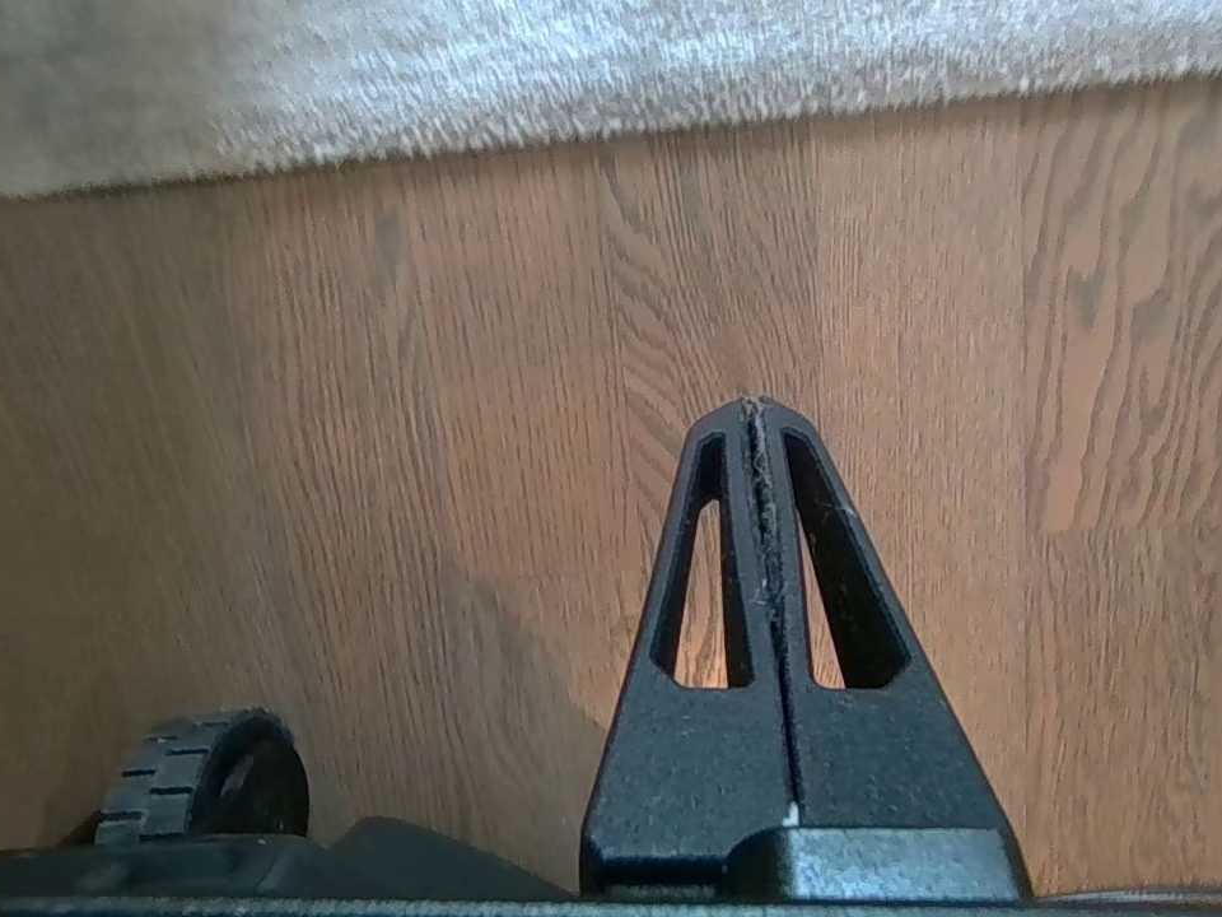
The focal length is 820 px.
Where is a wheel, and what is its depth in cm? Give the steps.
Pixel: (214, 774)
Edge pixels: (119, 780), (305, 771)
Size in the image = sqrt((305 - 119)^2 + (780 - 771)^2) = 186 px
True size: about 11.0 cm
Distance = focal length * true size / size in the image = 820 * 11.0 / 186 = 48.5 cm
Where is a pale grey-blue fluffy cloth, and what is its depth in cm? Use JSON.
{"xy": [38, 97], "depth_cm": 47.9}
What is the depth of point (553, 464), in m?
0.528
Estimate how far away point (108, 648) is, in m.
0.564
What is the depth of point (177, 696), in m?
0.570
